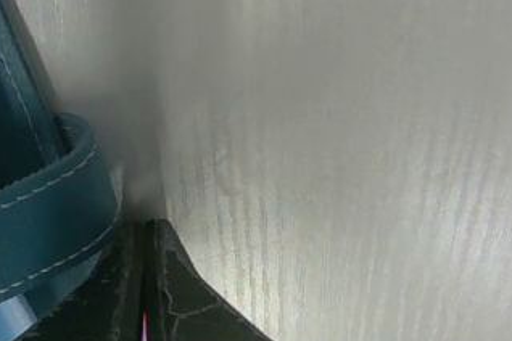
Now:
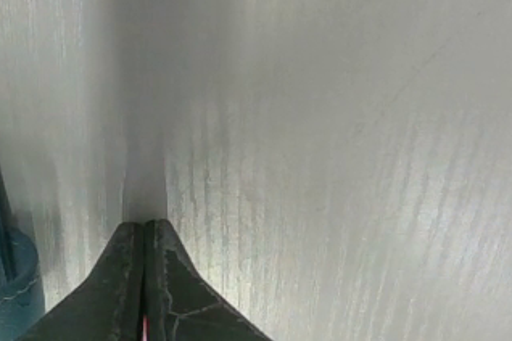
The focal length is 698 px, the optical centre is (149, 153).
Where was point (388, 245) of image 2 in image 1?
[374, 235]
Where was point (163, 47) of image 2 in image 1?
[125, 43]
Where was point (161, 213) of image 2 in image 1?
moved
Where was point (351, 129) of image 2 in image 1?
[324, 118]
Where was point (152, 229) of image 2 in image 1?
on the gripper
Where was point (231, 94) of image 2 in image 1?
[197, 87]
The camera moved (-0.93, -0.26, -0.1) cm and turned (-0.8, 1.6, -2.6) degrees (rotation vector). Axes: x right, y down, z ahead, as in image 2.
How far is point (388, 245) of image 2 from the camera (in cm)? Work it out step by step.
Same point in image 1: (374, 235)
Lens distortion: small
Without the rotation = (374, 235) rotated by (0.8, -1.6, 2.6) degrees = (349, 234)
Parallax in x = 349 − 388 = -39 px
Pixels from centre = 349 − 149 = 200 px
Depth = (focal length × move right − pixels from centre × move ahead) / parallax = (698 × (-0.93) − 200 × (-0.1)) / (-39) = (-649.14 − (-20)) / (-39) = -629.14 / (-39) = 16.1 cm
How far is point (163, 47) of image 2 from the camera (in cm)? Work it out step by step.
Same point in image 1: (125, 43)
Lens distortion: small
Without the rotation = (125, 43) rotated by (0.8, -1.6, 2.6) degrees = (111, 31)
Parallax in x = 111 − 163 = -52 px
Pixels from centre = 111 − 149 = -38 px
Depth = (focal length × move right − pixels from centre × move ahead) / parallax = (698 × (-0.93) − (-38) × (-0.1)) / (-52) = (-649.14 − 3.8) / (-52) = -652.94 / (-52) = 12.6 cm
